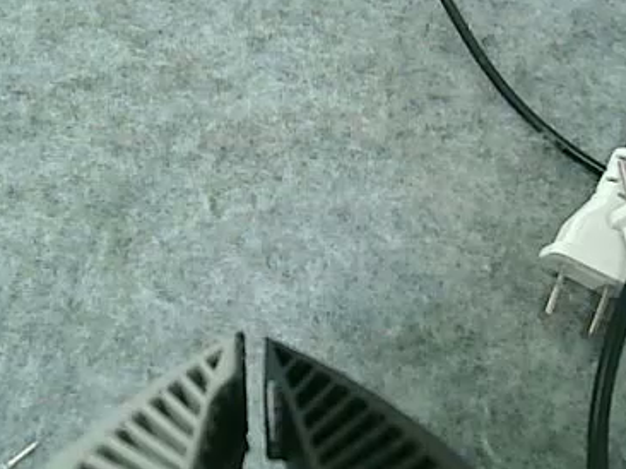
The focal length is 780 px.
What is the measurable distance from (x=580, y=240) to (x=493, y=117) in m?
0.036

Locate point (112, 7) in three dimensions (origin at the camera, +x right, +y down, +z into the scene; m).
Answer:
(-0.047, -0.053, 0.181)

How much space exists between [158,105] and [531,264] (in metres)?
0.091

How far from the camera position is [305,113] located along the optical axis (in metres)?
0.177

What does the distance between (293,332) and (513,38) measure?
0.292 ft

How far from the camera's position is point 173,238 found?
0.166 metres

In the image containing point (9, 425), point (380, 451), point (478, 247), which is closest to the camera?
point (380, 451)

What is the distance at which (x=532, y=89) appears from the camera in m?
0.183

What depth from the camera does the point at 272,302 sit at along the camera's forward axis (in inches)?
6.49

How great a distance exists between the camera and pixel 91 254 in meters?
0.163

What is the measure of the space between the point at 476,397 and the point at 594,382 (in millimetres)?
25

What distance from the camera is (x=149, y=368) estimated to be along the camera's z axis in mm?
158

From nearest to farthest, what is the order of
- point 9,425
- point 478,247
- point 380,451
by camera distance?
point 380,451, point 9,425, point 478,247

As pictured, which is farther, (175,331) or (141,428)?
(175,331)

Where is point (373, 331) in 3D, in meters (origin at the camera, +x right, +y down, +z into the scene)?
(0.013, 0.021, 0.165)

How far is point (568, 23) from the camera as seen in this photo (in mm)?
189

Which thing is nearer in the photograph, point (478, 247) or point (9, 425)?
point (9, 425)

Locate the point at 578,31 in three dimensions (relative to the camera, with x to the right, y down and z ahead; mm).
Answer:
(65, -49, 188)

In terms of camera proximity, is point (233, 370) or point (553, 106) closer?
point (233, 370)

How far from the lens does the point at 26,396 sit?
0.153 m

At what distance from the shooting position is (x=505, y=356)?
167 millimetres

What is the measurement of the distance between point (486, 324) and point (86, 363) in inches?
3.31
